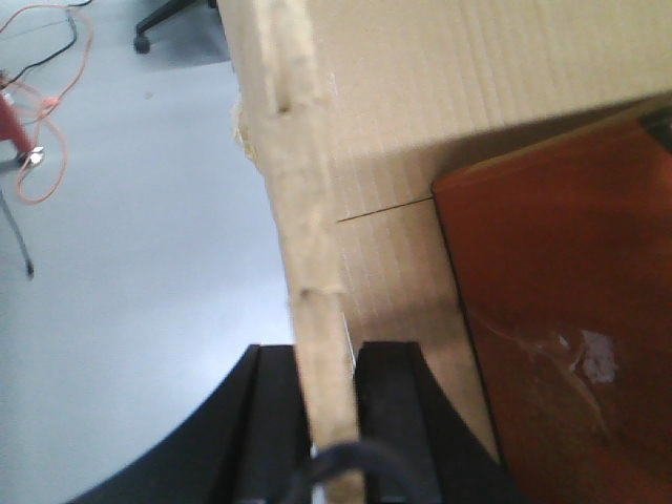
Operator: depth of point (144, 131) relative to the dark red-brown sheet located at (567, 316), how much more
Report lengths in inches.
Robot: approx. 33.5 in
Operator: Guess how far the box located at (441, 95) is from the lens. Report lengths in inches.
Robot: approx. 10.6 in
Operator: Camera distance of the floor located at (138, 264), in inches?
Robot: approx. 41.3 in
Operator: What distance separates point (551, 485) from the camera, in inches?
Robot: approx. 10.2 in
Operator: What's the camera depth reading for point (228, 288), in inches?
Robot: approx. 41.6 in
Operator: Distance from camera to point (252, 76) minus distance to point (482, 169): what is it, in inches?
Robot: approx. -6.1 in
